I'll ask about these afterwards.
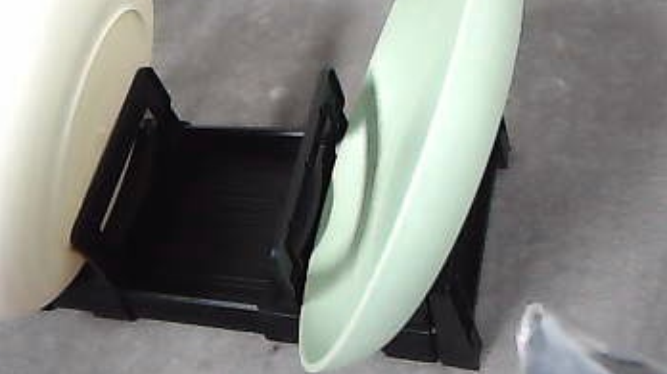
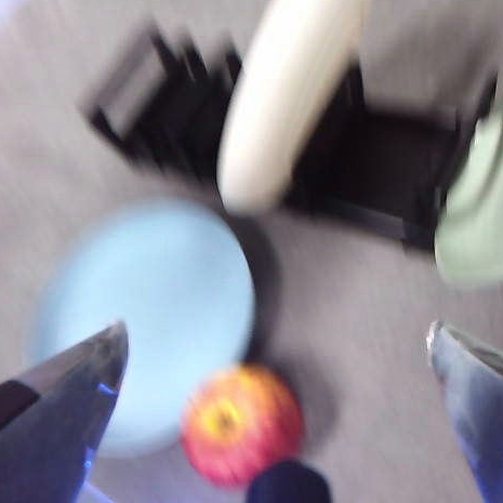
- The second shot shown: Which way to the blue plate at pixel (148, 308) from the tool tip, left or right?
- Left
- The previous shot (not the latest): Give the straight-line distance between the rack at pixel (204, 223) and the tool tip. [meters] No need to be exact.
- 0.34 m
